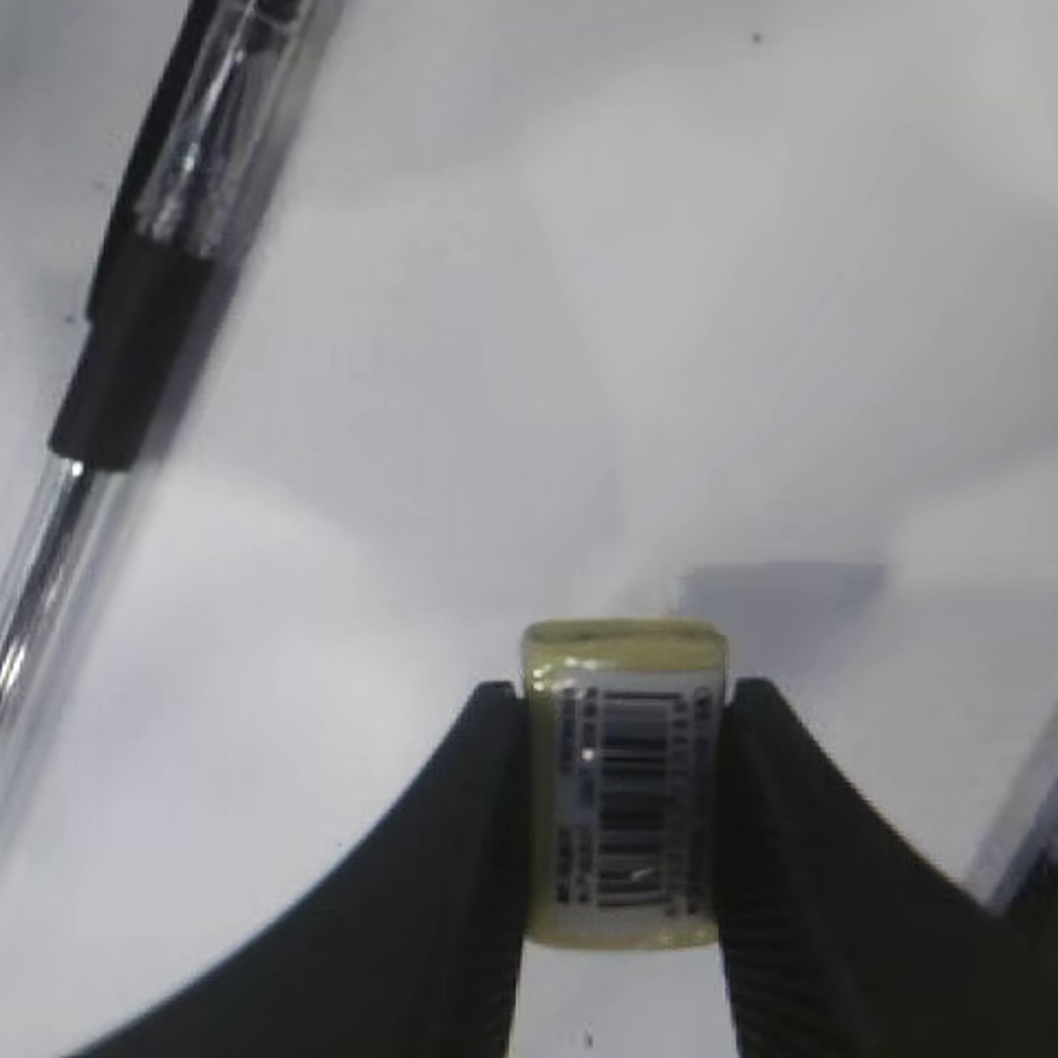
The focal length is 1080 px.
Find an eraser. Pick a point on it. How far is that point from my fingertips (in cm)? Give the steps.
Where the fingertips would meet: pixel (617, 713), depth ≈ 12.1 cm
Eraser: pixel (624, 805), depth ≈ 10.8 cm
Forward = object depth - fingertip depth = 10.8 - 12.1 = -1.3 cm
Right of the fingertips ≈ 0.1 cm
Down from the fingertips ≈ 0.6 cm
Total distance = sqrt(forward^2 + right^2 + down^2) = sqrt((-1.3)^2 + 0.1^2 + 0.6^2) = 1.4 cm
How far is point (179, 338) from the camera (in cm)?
13.7
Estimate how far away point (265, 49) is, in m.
0.134
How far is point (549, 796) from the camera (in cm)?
10.8
